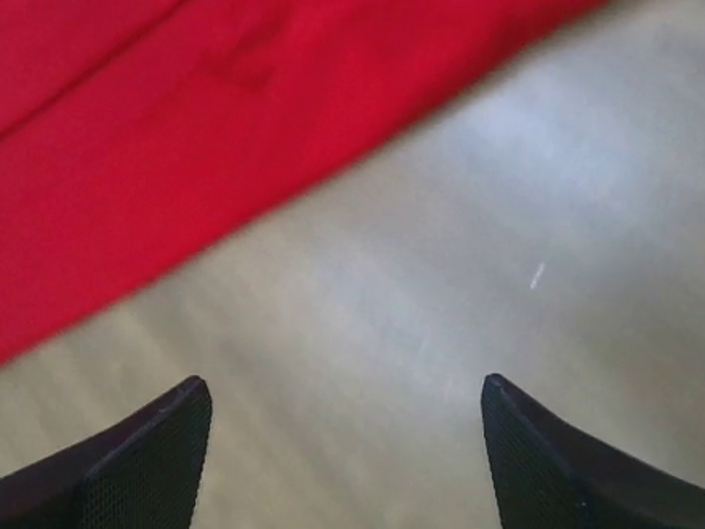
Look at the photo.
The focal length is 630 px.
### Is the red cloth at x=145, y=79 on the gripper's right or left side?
left

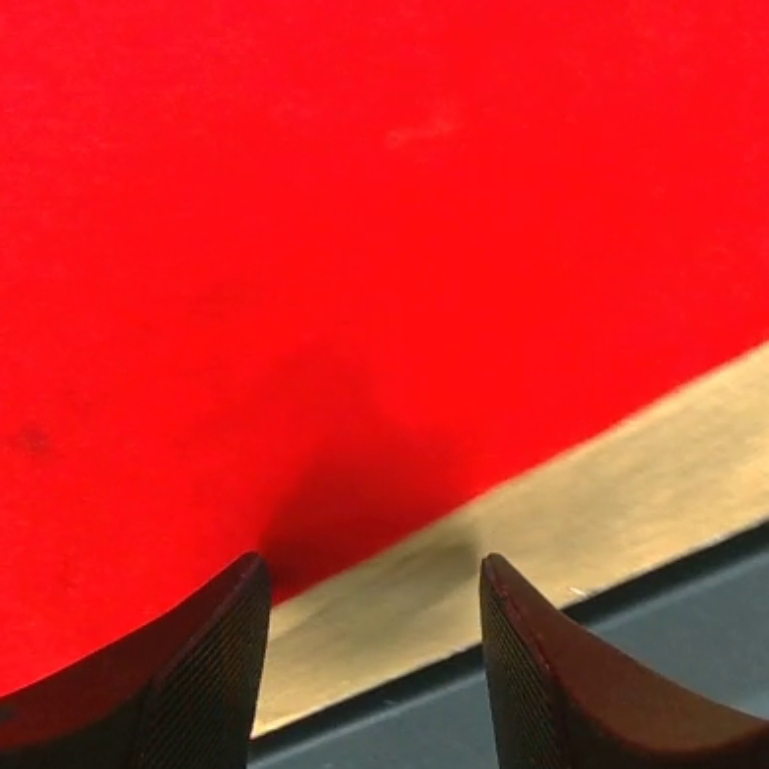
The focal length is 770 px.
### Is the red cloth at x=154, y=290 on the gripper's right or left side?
left

